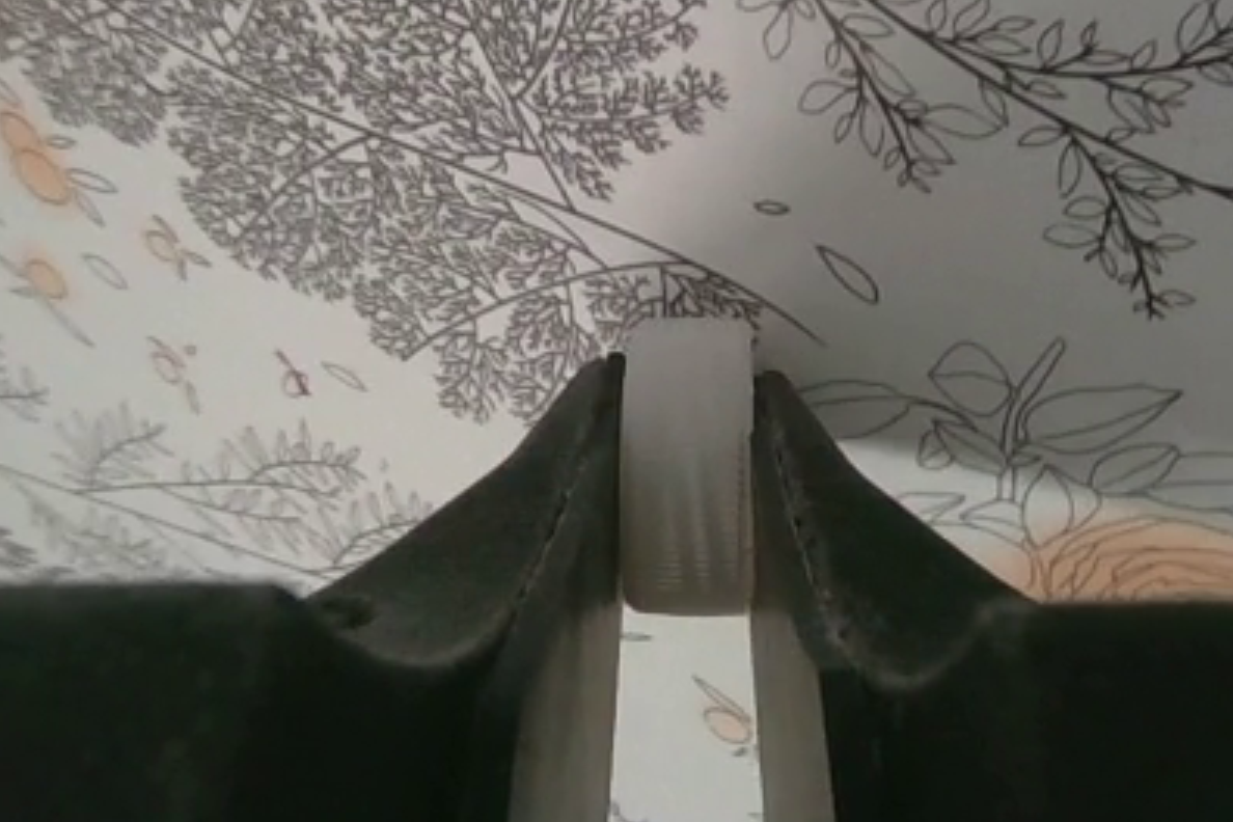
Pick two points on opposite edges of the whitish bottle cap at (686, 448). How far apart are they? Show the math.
True span ≈ 3.2 cm
Edge pixels: (686, 322), (686, 614)
Apparent span = 614 - 322 = 292 px
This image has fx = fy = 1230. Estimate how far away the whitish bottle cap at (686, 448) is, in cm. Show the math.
Depth = focal length · true span / apparent span = 1230 · 3.2 / 292 = 13.5 cm
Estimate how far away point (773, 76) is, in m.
0.13
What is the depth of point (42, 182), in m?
0.19
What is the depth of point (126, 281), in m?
0.20
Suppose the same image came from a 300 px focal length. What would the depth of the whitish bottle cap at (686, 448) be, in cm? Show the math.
Depth = focal length · true span / apparent span = 300 · 3.2 / 292 = 3.3 cm
